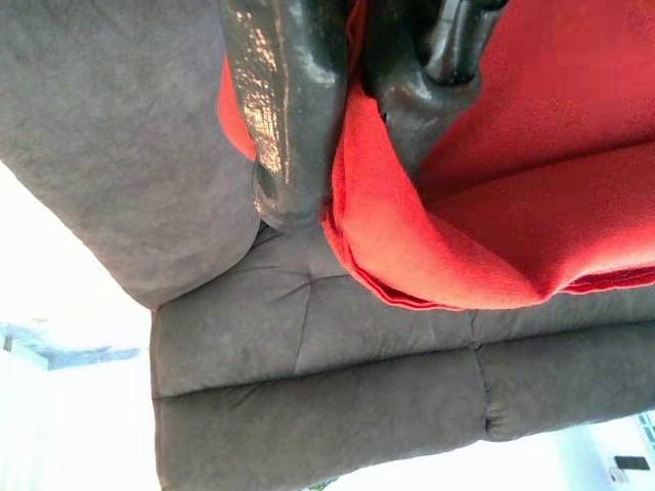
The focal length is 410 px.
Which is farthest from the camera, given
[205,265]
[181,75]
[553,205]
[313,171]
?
[205,265]

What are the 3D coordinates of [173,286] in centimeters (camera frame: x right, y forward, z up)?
(-29.6, 76.3, -8.0)

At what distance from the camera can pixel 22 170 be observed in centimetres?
42.6

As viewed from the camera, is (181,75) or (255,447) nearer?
(181,75)

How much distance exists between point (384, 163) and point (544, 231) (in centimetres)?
4.2

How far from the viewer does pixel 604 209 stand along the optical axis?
0.082 meters

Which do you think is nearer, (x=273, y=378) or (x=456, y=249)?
(x=456, y=249)

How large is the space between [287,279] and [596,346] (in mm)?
745

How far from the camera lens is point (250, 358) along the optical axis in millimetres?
804

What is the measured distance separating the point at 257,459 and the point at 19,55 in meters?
0.718

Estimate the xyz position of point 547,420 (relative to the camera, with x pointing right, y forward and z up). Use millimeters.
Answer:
(492, 906, -399)

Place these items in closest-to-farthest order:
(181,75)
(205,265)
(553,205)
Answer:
(553,205), (181,75), (205,265)

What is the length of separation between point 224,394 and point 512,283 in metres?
0.811

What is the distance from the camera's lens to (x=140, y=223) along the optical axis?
0.542 m

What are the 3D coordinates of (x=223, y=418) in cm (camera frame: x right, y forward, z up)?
(-20.3, 77.0, -33.4)

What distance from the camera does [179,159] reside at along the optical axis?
465 millimetres

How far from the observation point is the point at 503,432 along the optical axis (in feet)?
3.001

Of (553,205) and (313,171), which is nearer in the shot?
(313,171)

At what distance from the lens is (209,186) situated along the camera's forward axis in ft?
1.782

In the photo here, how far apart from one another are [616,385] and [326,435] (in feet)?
2.248

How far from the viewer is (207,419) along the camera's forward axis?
0.768 metres

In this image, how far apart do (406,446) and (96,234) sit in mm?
709

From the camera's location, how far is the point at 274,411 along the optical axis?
786 mm
